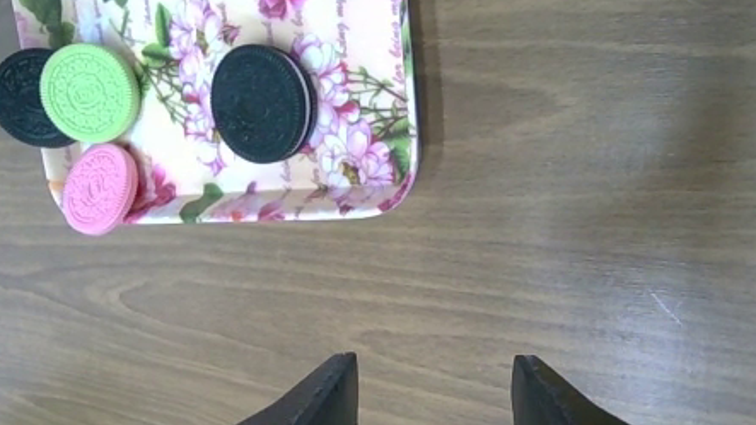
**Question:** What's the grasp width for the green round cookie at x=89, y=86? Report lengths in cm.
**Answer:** around 4.6cm

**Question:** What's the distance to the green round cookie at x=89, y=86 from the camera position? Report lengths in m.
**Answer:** around 0.299m

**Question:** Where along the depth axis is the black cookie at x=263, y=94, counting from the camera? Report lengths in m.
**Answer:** around 0.258m

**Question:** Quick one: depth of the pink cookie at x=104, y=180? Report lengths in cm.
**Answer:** around 31.1cm

